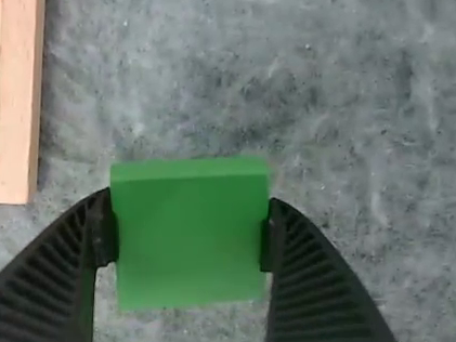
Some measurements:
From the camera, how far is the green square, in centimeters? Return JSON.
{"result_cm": 12.4}
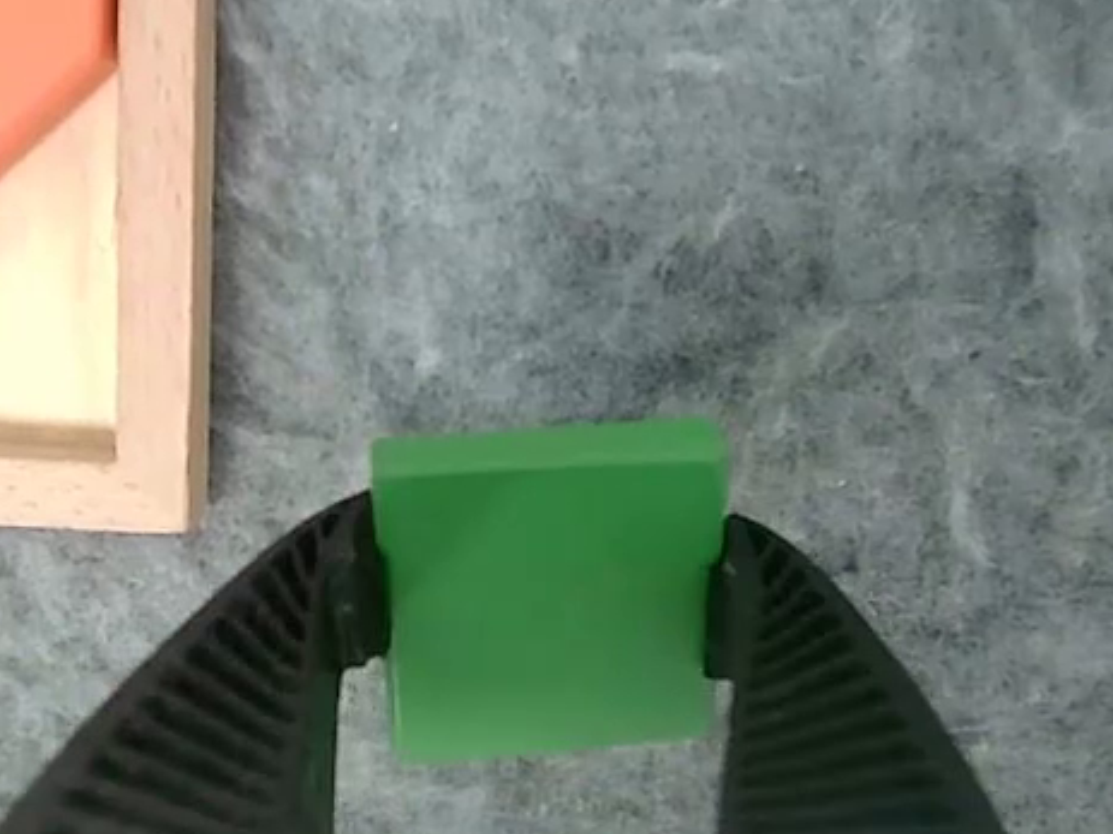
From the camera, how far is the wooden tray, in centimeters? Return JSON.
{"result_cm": 15.5}
